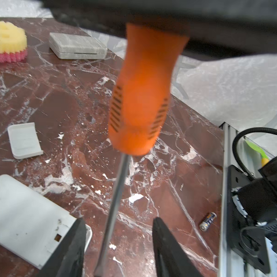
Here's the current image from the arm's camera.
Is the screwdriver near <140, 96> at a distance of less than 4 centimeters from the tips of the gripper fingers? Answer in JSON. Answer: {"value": false}
